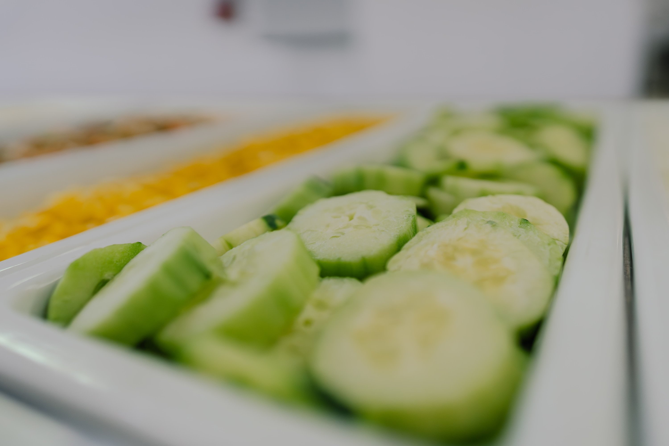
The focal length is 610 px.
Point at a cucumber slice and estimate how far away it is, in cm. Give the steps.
Pixel: (421, 358)
Edges: (324, 329), (517, 384)
Apparent span = √((517 - 324)² + (384 - 329)²) = 201 px
Physical span ≈ 4.6 cm
Depth = focal length · physical span / apparent span = 610 · 4.6 / 201 = 14.0 cm
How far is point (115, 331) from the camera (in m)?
0.168
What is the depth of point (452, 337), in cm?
14.1
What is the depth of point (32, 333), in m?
0.165
